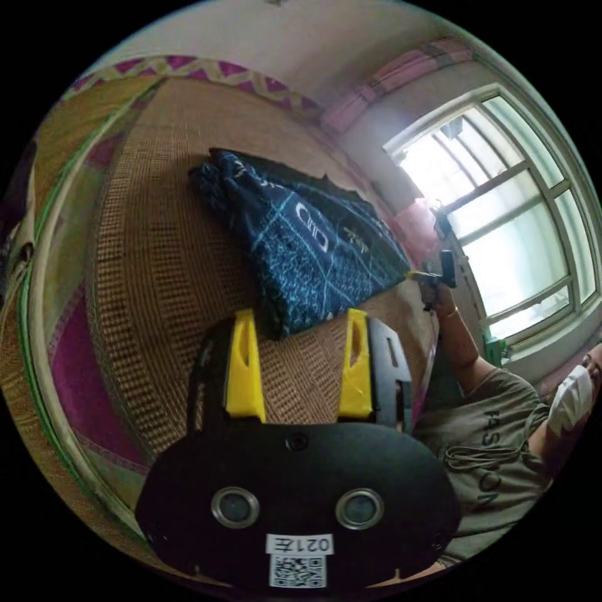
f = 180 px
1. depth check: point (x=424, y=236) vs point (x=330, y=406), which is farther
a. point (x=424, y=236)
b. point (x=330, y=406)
a
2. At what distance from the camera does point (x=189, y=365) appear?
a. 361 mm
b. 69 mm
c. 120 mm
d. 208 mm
c
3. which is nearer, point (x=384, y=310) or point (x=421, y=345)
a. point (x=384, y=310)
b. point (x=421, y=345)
a
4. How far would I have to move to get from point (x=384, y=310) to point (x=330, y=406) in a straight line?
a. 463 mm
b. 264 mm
b
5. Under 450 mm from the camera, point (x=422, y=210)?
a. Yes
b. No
b
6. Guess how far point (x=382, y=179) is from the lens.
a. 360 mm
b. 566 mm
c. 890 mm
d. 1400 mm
d
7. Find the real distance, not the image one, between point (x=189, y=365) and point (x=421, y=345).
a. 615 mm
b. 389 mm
a
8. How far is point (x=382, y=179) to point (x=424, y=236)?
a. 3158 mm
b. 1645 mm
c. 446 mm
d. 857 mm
d
